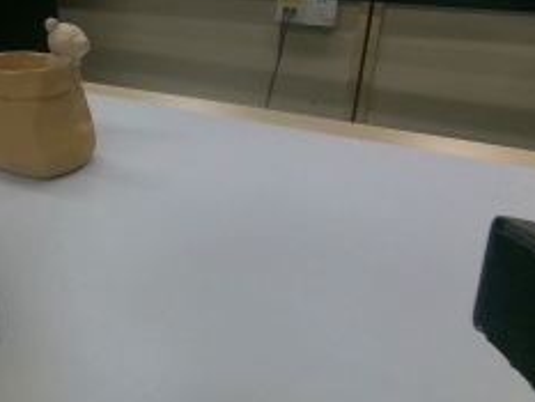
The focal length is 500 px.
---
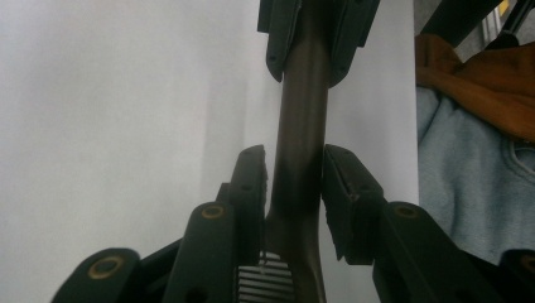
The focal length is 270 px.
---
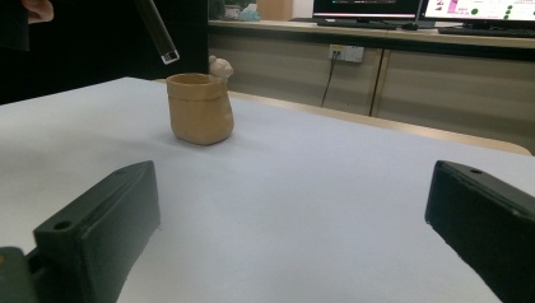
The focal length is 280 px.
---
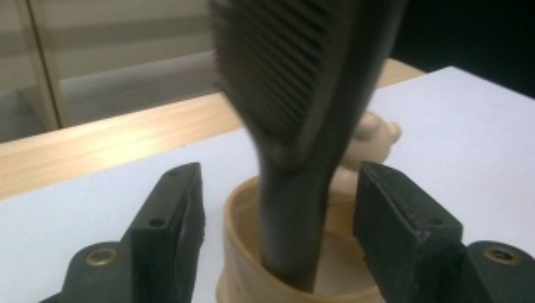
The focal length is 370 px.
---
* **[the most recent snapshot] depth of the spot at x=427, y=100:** 41.2 cm
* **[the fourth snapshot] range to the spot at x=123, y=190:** 23.7 cm
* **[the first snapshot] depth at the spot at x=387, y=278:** 27.6 cm
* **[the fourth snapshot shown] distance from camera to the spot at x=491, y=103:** 42.7 cm
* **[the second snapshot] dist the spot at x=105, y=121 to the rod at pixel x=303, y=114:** 12.0 cm
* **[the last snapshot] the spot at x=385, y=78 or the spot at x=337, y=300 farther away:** The spot at x=385, y=78
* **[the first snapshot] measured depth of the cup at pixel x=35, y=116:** 32.0 cm
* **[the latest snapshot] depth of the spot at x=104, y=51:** 130.8 cm
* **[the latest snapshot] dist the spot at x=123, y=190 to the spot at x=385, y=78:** 38.6 cm
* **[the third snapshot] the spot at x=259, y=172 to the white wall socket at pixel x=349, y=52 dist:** 128.1 cm
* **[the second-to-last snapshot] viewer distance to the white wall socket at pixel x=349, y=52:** 139.4 cm
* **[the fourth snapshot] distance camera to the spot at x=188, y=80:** 183.5 cm
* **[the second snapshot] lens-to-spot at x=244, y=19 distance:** 17.9 cm
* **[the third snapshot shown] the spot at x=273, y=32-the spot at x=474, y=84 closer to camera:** The spot at x=474, y=84
